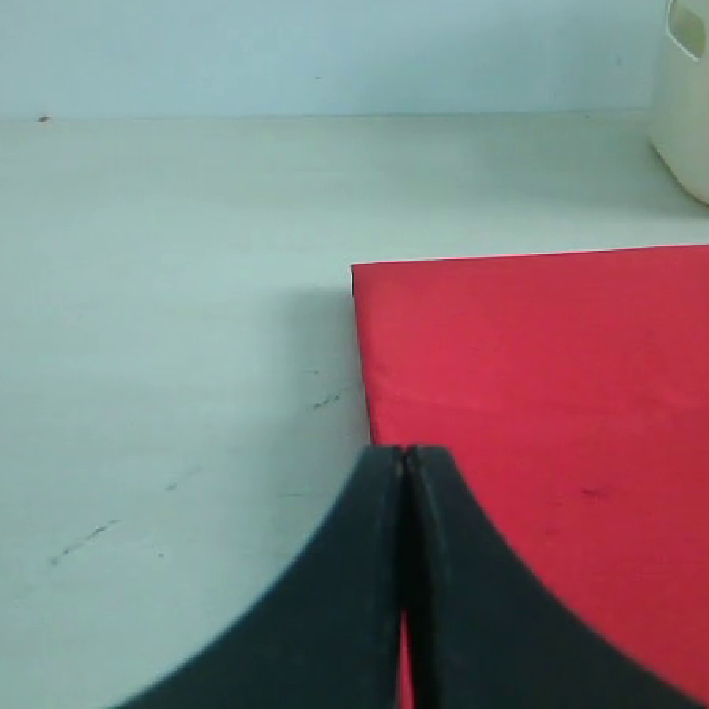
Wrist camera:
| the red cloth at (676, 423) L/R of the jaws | right |
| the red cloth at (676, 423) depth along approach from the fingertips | 0.201 meters |
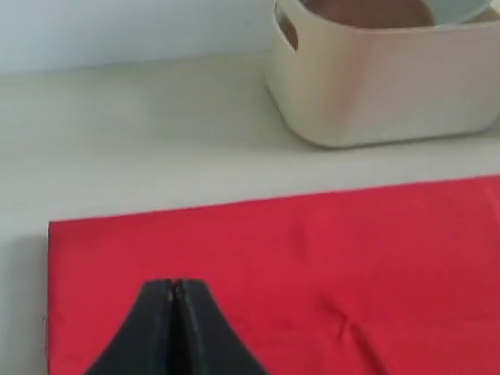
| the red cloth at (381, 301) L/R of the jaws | right |
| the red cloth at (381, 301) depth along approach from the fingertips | 0.256 meters |
